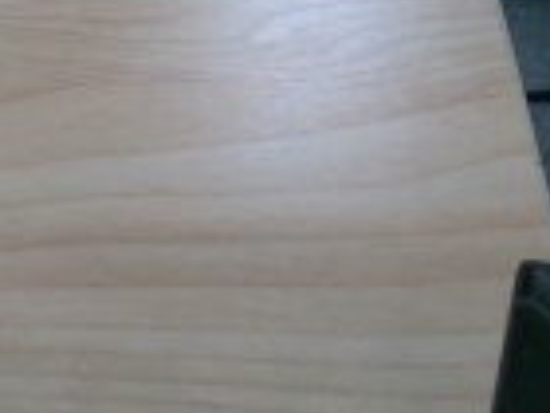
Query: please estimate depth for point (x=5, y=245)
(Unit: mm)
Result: Around 148 mm
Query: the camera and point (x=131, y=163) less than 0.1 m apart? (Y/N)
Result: N
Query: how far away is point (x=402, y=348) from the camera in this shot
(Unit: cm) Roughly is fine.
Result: Around 14 cm
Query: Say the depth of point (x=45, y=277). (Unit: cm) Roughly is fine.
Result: Around 14 cm
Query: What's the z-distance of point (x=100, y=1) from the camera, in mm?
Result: Around 199 mm
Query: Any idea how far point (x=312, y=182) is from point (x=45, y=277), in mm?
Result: Around 52 mm
